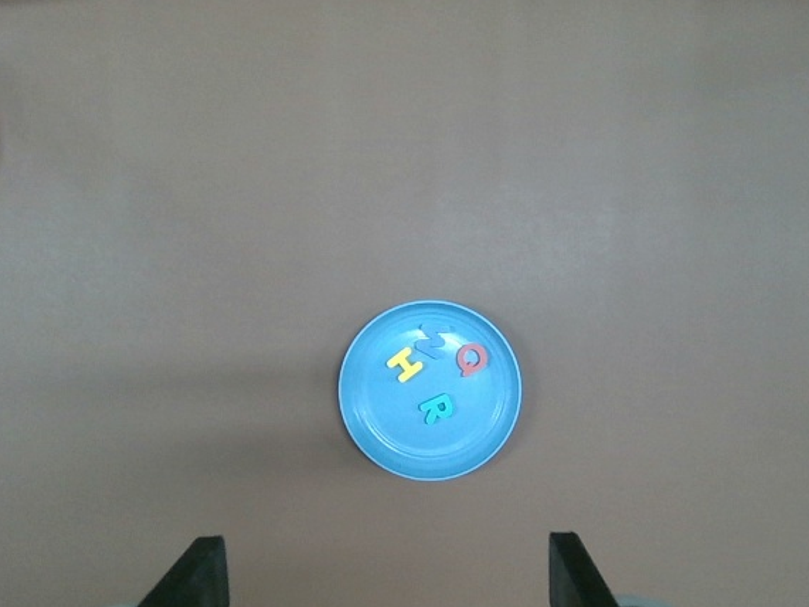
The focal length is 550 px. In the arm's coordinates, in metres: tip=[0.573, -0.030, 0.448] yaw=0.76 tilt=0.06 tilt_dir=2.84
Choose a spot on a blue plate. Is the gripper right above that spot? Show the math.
Blue plate: pixel (430, 392)
Where the gripper would land: (422, 367)
Gap right in the image ≈ 0.008 m
Gap up in the image ≈ -0.027 m
Image right, in the arm's axes = (cos(yaw), sin(yaw)) = (cos(0.76), sin(0.76)) = (0.725, 0.689)
Image up, in the arm's axes = (-sin(yaw), cos(yaw)) = (-0.689, 0.725)
Move = gap right * image right + gap up * image up = 0.008 * (0.725, 0.689) + (-0.027) * (-0.689, 0.725) = (0.024, -0.014) m
Goal = tip + move = (0.573, -0.030) + (0.024, -0.014) = (0.597, -0.044) m
Distance to move = sqrt(0.024^2 + (-0.014)^2) = 0.028 m
Lined up (within 0.02 m)? 0.028 >= 0.02, so no
